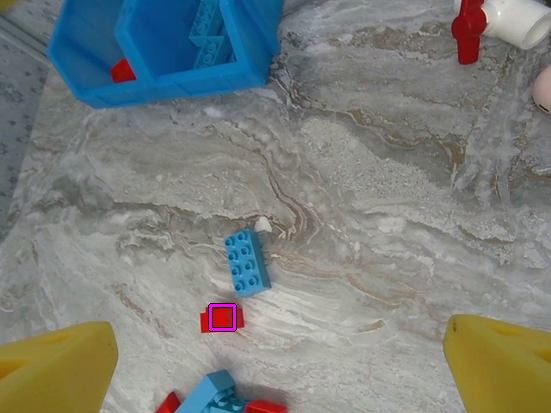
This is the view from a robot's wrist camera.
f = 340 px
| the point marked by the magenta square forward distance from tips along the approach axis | 17.9cm. |
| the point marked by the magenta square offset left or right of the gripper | Left: 5.3cm. |
